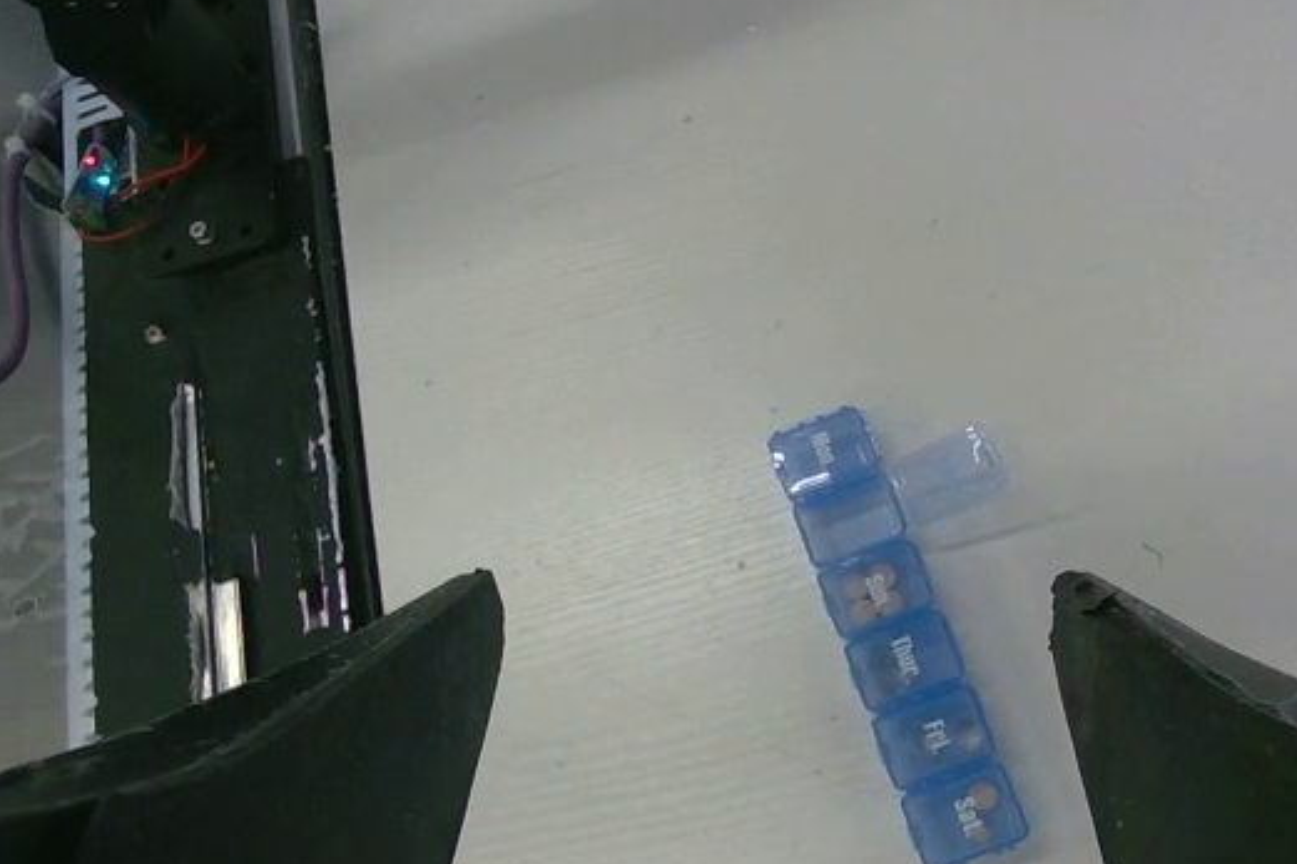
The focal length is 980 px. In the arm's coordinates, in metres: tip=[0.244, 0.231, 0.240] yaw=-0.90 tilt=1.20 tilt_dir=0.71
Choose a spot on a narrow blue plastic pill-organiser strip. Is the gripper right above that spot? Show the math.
Narrow blue plastic pill-organiser strip: at (912, 676)
Spot straight below the gripper: (844, 711)
Error right in the picture ≈ 0.025 m
Error up in the picture ≈ 0.011 m
Picture right, in the arm's axes = (cos(yaw), sin(yaw)) = (cos(-0.90), sin(-0.90)) = (0.622, -0.783)
Picture up, in the arm's axes = (-sin(yaw), cos(yaw)) = (0.783, 0.622)
Move = error right · picture right + error up · picture up = 0.025 · (0.622, -0.783) + 0.011 · (0.783, 0.622) = (0.024, -0.013) m
New position = tip + move = (0.244, 0.231) + (0.024, -0.013) = (0.268, 0.218) m
Distance to move = √(0.024² + (-0.013)²) = 0.027 m
Lined up (within 0.02 m)? 0.027 ≥ 0.02, so no
